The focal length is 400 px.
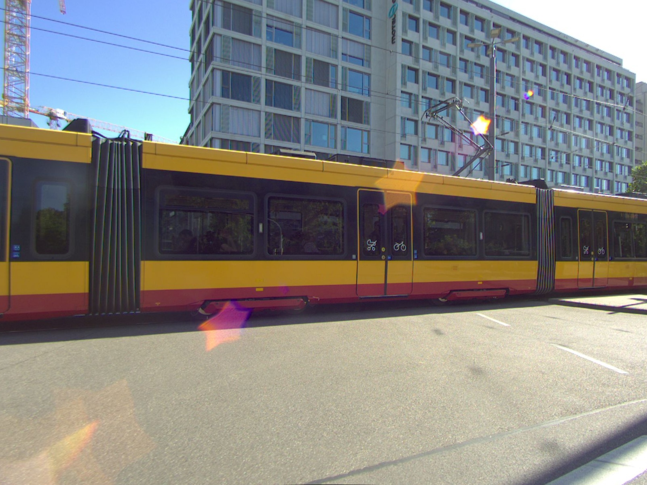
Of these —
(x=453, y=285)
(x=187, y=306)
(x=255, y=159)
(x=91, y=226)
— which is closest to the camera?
(x=91, y=226)

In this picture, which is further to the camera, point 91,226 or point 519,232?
point 519,232

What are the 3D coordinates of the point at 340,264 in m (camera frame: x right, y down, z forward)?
(0.38, 0.48, 8.76)

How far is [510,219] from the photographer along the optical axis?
1106 centimetres

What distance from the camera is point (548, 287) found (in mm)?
11821

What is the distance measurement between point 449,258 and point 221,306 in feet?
18.8

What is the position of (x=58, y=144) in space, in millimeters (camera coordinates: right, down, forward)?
(-4446, -1581, 6808)

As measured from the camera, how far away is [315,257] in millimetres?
8377

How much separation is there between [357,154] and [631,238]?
35.5 feet

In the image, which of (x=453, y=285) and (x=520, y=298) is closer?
(x=453, y=285)

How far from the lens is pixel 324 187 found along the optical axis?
28.7 feet

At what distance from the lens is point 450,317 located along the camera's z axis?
329 inches

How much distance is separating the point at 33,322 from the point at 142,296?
2195 millimetres

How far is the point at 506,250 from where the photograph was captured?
1106cm

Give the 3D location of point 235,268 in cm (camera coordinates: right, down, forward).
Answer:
(-171, 50, 783)

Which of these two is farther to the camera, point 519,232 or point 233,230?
point 519,232

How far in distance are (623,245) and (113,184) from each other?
15369mm

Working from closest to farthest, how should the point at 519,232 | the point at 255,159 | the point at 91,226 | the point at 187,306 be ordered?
1. the point at 91,226
2. the point at 187,306
3. the point at 255,159
4. the point at 519,232

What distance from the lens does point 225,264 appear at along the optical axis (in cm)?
775

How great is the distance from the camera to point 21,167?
651cm

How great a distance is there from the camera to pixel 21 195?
21.3ft

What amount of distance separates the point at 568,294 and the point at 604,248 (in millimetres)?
3709

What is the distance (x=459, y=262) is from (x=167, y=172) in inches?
284
